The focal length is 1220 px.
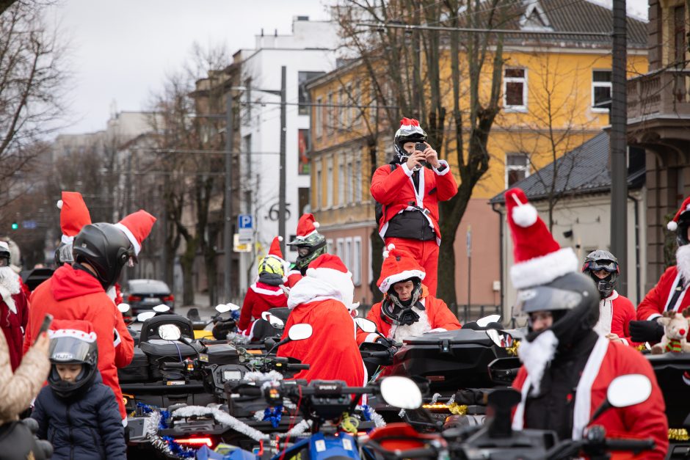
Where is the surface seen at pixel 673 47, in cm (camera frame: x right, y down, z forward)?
(763, -425, 2844)

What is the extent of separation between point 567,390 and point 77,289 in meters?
3.95

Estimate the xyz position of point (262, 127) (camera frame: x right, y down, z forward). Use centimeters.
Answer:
(-532, -662, 7888)

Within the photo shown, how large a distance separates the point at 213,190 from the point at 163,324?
5634 centimetres

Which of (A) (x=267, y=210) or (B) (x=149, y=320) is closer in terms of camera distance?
(B) (x=149, y=320)

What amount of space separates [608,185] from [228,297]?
54.9 ft

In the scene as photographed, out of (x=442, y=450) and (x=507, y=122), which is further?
(x=507, y=122)

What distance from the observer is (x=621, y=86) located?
18.6 m

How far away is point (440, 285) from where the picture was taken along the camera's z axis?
30297 millimetres

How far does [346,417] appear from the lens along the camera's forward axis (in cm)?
662

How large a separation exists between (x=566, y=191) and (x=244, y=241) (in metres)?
11.3

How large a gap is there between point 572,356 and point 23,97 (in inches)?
1188

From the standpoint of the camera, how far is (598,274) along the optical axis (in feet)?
37.7

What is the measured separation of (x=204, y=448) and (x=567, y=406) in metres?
2.71

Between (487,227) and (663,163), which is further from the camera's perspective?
(487,227)

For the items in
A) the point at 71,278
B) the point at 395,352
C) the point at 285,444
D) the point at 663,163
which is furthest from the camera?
the point at 663,163

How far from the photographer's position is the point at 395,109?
34.9 meters

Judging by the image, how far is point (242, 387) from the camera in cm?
680

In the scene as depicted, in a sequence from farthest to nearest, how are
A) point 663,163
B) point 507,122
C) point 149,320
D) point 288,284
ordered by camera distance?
point 507,122 → point 663,163 → point 288,284 → point 149,320

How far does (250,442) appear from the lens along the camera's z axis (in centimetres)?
777

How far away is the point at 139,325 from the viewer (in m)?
22.8

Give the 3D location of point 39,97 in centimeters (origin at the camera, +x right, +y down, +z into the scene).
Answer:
(-864, -376, 3459)

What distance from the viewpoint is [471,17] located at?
3033cm
